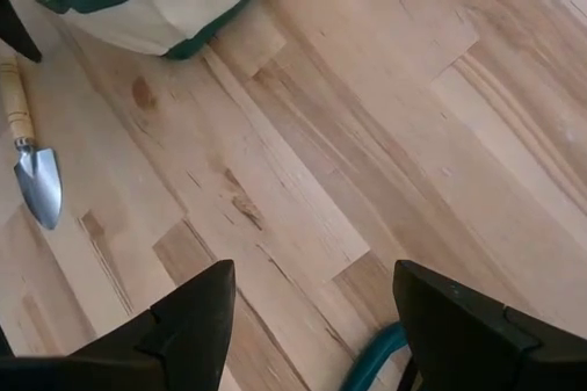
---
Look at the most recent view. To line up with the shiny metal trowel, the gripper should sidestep left.
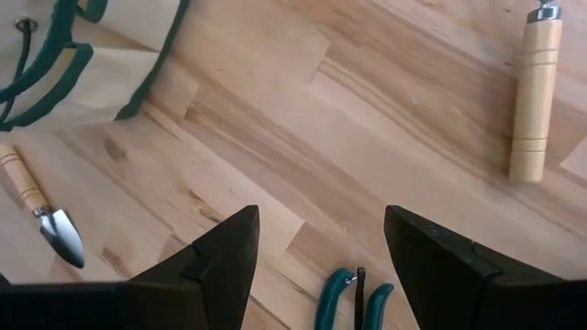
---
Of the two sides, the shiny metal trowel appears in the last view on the left.
